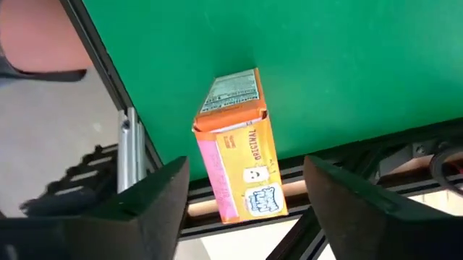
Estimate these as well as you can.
Ignoring sideways offset, the orange cereal box seen at (239, 162) is ahead of the fingertips along the tool axis by 1.7cm.
To line the gripper up with the orange cereal box seen at (239, 162), it needs to move 0.6cm to the left.
